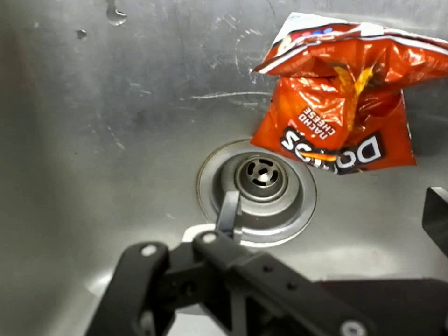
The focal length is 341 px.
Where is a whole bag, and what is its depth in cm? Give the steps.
Position in the image: (335, 109)
Endpoints: (341, 174), (376, 24)
Size in the image = sqrt((376 - 341)**2 + (174 - 24)**2) = 154 px
Physical size ~ 10.4 cm
Depth = focal length * physical size / size in the image = 341 * 10.4 / 154 = 23.0 cm
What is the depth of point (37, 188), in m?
0.29
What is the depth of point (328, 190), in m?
0.32
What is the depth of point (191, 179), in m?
0.32
